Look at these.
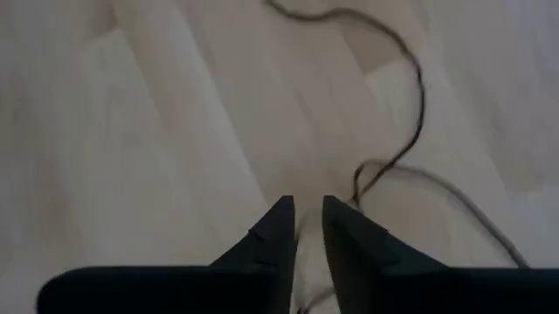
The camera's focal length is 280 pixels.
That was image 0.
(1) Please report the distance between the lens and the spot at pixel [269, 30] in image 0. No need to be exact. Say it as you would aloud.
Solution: Eighteen centimetres.
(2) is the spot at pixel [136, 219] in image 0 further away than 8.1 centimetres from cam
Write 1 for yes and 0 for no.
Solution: 1
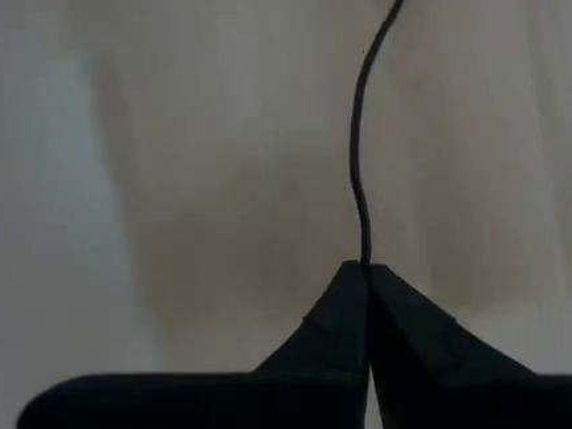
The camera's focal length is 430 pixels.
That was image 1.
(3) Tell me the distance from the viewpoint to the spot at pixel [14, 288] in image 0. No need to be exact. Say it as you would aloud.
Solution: Nineteen centimetres.
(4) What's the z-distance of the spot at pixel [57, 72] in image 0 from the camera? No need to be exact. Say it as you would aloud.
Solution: Twenty centimetres.
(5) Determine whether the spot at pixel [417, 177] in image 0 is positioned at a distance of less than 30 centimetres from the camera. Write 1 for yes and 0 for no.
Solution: 1
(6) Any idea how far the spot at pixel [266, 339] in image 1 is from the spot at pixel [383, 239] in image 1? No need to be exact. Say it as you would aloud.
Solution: Four centimetres.
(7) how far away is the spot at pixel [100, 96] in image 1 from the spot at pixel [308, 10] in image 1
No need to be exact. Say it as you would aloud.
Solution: Six centimetres.
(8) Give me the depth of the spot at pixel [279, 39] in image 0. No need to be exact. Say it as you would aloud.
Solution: Seventeen centimetres.
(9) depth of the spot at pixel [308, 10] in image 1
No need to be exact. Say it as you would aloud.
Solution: Twelve centimetres.
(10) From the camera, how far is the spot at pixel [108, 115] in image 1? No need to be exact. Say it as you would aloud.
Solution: Twelve centimetres.
